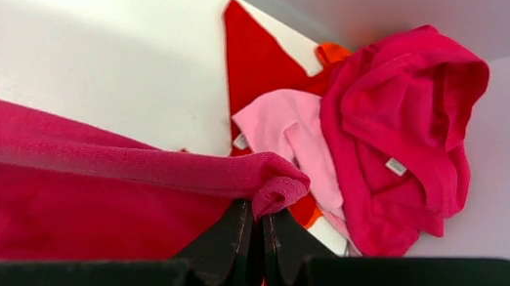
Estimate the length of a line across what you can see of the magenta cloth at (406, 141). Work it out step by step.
Physical span ≈ 17.9 cm
Opposite edges: (321, 126), (464, 152)
Span in the image = √((464 − 321)² + (152 − 126)²) = 145 px
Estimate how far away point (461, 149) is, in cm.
47.2
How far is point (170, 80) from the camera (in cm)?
43.2
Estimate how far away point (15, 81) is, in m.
0.35
